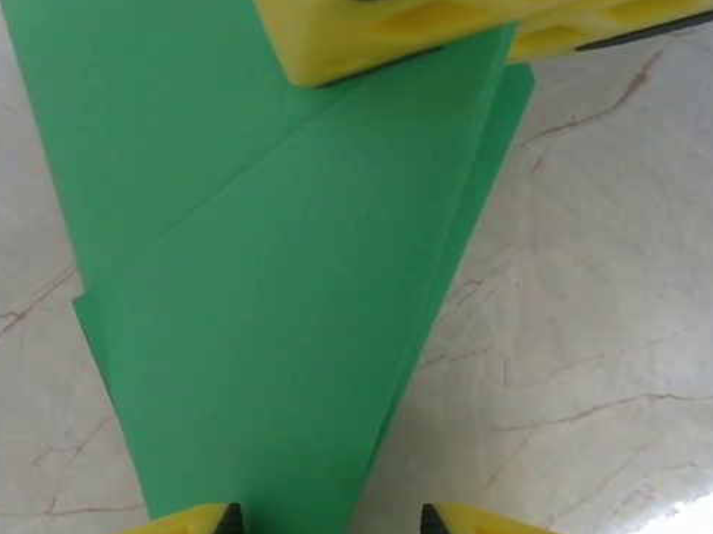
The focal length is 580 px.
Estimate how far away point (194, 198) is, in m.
0.103
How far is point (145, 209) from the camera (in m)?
0.108
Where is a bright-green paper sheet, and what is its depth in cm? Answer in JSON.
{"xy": [270, 232], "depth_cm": 9.5}
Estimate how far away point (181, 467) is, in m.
0.107
